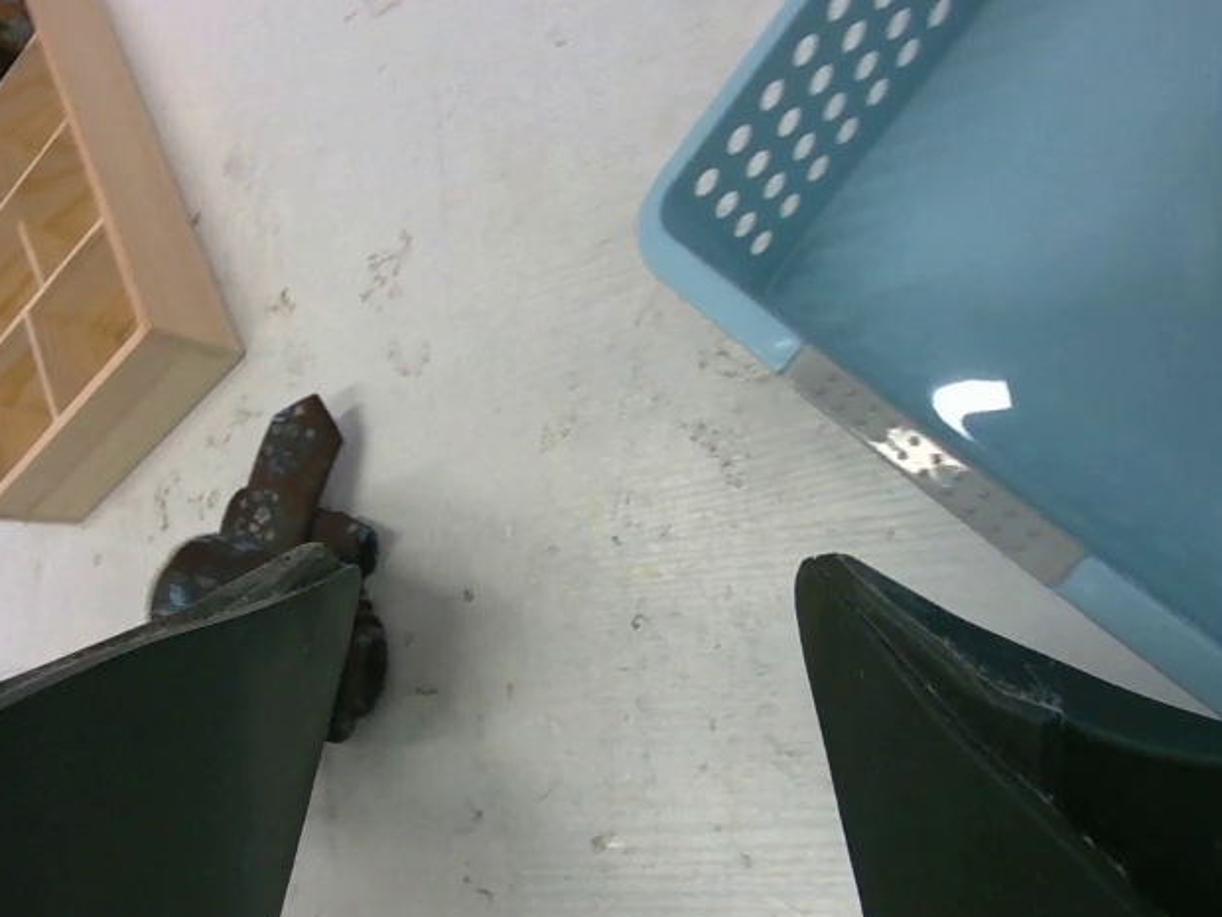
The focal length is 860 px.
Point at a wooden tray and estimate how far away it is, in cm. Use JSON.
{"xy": [75, 304], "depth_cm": 45.2}
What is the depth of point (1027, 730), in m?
0.07
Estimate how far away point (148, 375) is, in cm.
41.9
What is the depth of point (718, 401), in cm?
31.4
